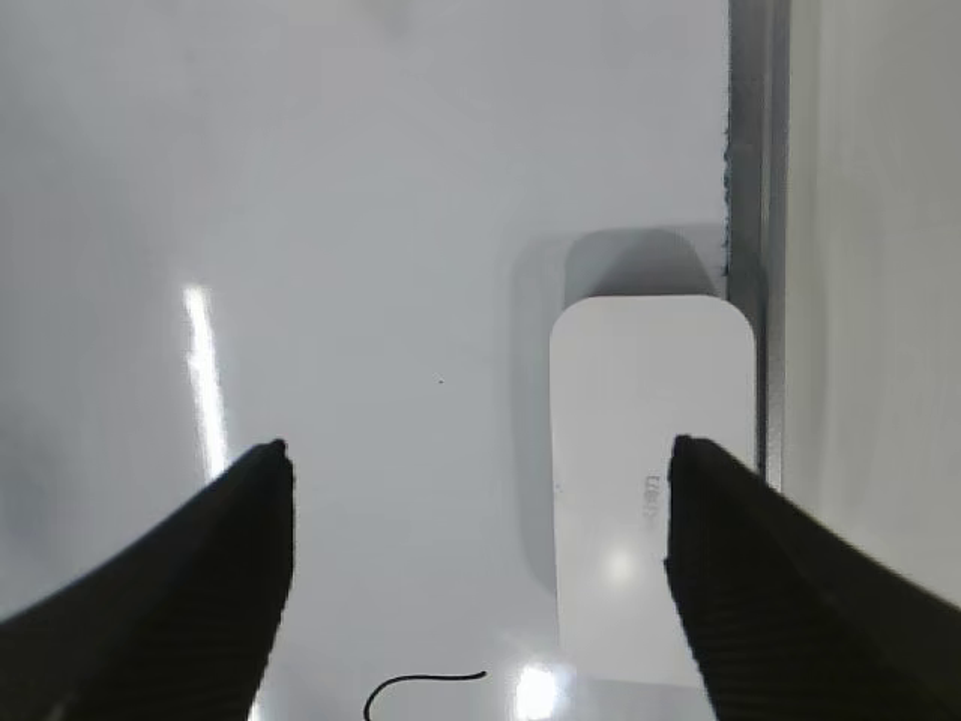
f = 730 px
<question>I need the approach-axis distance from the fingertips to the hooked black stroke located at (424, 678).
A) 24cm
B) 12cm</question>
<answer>B</answer>
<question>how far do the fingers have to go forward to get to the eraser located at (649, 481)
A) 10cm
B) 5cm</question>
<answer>A</answer>
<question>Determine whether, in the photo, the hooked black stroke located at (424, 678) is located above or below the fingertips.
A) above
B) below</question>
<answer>B</answer>
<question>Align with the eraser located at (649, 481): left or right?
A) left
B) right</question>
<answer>B</answer>
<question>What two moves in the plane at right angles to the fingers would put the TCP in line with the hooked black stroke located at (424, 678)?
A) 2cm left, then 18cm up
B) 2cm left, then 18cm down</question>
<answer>B</answer>
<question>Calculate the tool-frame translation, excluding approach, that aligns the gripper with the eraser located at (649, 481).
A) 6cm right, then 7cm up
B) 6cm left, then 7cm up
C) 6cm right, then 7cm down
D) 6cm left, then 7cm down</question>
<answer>C</answer>
